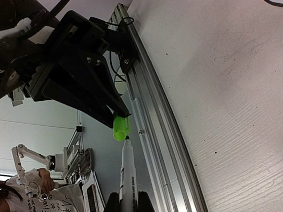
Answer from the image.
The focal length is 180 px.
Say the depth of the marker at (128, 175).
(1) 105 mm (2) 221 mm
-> 1
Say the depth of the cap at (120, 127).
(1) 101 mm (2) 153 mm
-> 2
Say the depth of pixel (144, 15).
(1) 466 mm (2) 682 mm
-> 1
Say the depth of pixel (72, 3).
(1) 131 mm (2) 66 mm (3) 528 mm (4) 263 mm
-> 3
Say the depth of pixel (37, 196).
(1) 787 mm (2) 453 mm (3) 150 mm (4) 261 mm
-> 1
